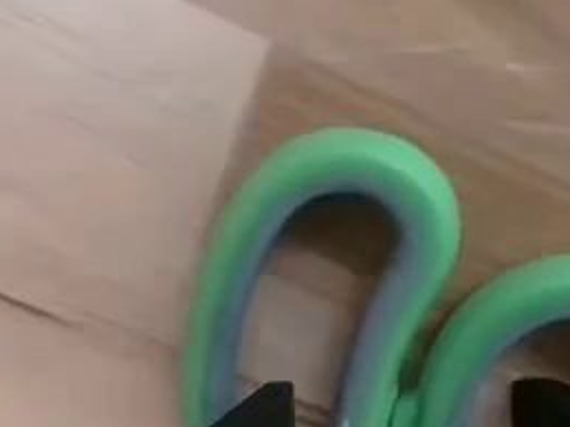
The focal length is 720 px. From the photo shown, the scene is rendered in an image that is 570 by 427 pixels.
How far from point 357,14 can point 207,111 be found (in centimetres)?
2.4

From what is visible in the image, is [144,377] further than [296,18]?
Yes

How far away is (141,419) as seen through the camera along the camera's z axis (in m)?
0.12

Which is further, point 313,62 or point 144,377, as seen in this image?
point 144,377

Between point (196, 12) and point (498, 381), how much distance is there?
0.226 feet

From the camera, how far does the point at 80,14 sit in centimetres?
10.0

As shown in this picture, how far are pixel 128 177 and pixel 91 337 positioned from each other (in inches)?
1.14

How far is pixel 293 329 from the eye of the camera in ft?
0.36

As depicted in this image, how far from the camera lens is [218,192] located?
0.343ft

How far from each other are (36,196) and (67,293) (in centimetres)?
1.6

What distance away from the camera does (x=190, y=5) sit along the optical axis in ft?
0.32

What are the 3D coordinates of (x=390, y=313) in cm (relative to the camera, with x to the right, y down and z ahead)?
(1.5, 1.4, 10.0)

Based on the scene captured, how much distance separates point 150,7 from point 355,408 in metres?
0.06

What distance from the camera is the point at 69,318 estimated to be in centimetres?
11.6

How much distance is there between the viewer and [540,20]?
8.9cm

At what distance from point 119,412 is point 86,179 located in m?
0.04

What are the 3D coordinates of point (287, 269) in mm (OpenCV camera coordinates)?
(1, 8, 107)

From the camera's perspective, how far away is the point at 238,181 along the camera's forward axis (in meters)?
0.10

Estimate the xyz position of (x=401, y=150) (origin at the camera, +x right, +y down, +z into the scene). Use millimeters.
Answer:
(16, -8, 94)

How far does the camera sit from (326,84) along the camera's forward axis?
0.10 m
